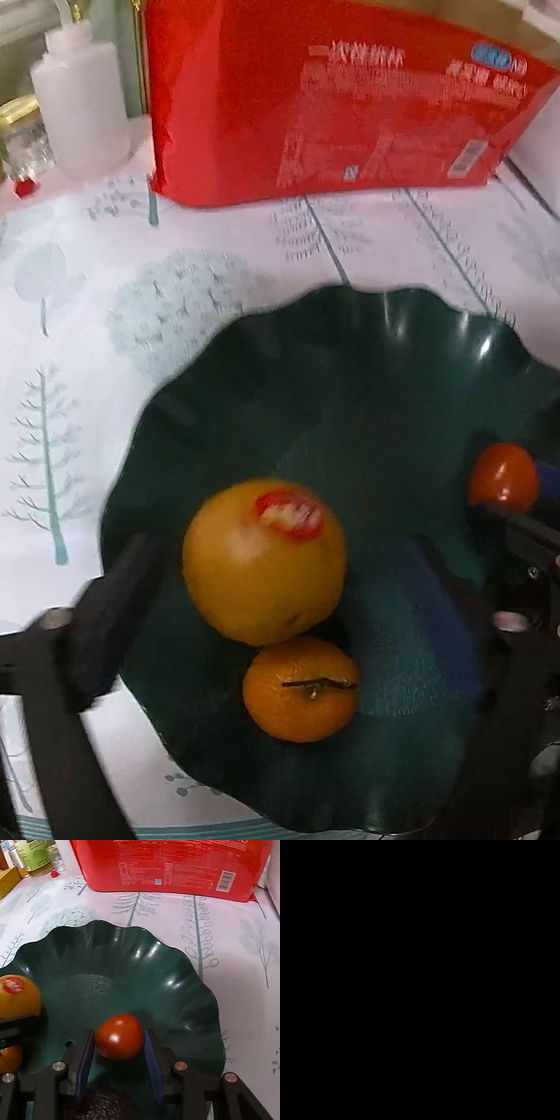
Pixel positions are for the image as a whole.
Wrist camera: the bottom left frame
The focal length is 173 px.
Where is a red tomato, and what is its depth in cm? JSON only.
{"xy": [119, 1040], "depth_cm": 11.1}
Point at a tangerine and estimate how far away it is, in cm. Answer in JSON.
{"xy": [8, 1058], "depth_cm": 11.6}
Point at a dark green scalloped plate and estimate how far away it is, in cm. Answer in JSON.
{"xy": [106, 952], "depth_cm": 16.9}
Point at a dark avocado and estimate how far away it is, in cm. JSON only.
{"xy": [101, 1118], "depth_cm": 7.0}
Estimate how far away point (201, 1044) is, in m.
0.114
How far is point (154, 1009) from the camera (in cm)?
14.3
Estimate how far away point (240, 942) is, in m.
0.171
